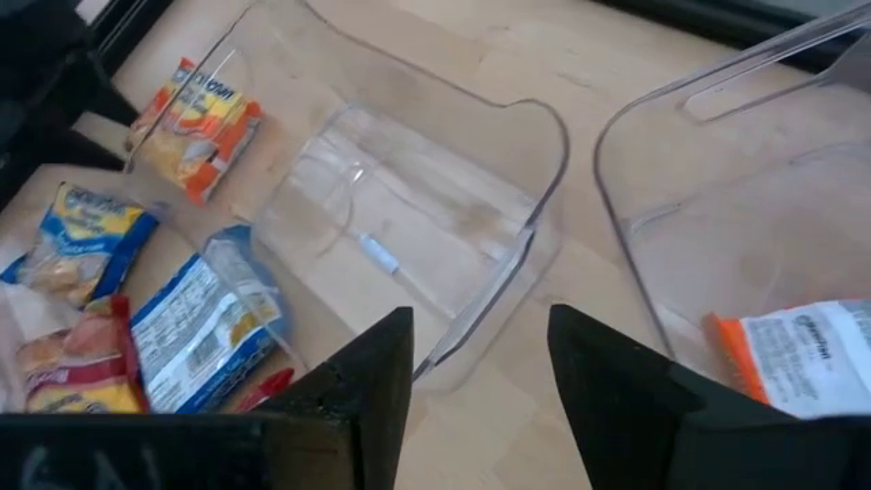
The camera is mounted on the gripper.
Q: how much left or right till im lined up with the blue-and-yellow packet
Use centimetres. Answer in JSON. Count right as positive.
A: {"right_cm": -32.6}
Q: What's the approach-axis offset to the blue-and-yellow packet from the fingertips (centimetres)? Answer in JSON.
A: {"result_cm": 28.4}
